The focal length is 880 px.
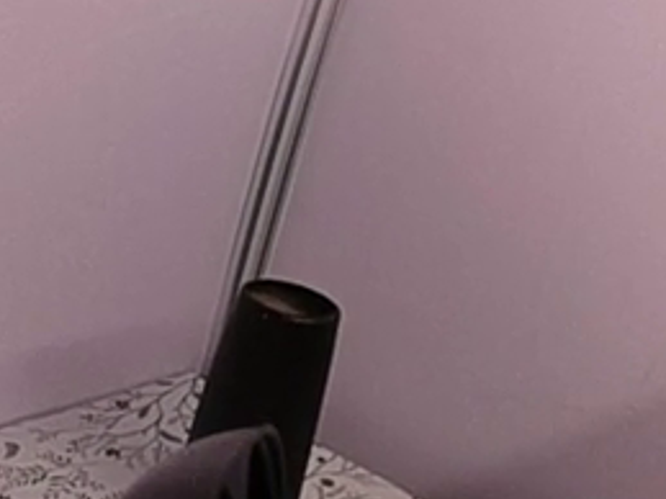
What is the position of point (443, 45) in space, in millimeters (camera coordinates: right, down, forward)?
(105, -197, 824)

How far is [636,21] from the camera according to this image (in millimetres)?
724

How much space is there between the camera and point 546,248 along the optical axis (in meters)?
0.785

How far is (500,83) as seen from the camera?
0.796 metres

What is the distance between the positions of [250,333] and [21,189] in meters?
0.230

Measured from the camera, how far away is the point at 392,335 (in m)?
0.876

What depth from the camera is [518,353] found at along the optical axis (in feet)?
2.646

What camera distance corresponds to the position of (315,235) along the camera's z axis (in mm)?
914

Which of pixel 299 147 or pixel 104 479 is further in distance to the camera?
pixel 299 147

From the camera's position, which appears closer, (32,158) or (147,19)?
(32,158)

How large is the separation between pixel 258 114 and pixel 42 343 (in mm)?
319

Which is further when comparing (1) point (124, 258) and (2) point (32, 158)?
(1) point (124, 258)

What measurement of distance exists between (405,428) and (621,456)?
0.224 metres

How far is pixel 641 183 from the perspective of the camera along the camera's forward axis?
73.4 cm

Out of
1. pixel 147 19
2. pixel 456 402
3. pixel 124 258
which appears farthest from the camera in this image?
pixel 456 402

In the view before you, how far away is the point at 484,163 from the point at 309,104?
20.2 centimetres

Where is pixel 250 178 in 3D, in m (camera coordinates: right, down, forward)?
(-0.086, -0.074, 0.916)

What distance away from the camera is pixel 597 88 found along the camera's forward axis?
749 mm

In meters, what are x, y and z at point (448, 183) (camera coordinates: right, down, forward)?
(0.110, -0.063, 0.830)

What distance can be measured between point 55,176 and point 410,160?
34.3 centimetres

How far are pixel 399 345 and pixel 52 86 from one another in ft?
1.393

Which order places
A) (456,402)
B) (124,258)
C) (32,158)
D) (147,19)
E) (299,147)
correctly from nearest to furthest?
(32,158), (147,19), (124,258), (456,402), (299,147)

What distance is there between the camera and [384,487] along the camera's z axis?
81.3 cm
